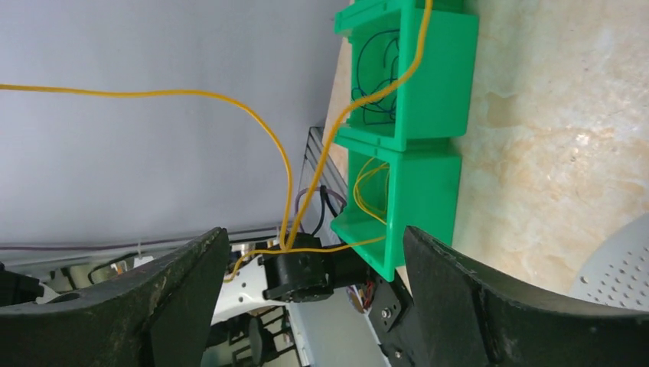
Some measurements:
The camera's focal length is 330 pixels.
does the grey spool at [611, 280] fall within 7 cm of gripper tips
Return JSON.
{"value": false}
